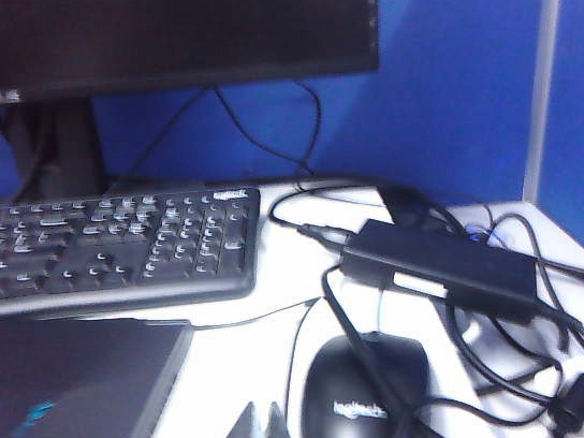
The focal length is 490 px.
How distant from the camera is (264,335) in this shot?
309 mm

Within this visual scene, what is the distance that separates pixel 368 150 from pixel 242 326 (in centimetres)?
33.4

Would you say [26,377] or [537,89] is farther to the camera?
[537,89]

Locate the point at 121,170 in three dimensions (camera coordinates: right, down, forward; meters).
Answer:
(-0.201, -0.058, 0.586)

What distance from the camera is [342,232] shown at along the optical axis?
38.1 centimetres

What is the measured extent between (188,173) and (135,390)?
0.382 m

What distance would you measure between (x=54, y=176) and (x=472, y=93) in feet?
1.494

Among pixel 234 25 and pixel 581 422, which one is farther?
pixel 234 25

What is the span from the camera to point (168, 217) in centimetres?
43.1

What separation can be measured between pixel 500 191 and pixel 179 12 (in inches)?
17.34

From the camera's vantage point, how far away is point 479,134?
1.903ft

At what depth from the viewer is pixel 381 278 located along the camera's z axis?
0.346 m

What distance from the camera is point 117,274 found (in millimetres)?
366

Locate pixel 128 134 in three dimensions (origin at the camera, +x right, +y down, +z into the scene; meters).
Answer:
(-0.187, -0.097, 0.566)

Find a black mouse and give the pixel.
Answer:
(365, 406)

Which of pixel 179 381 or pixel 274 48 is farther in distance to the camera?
pixel 274 48

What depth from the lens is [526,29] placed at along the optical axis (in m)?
0.528

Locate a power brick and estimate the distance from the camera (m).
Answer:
(440,267), 0.337 m

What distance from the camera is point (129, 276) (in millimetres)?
363
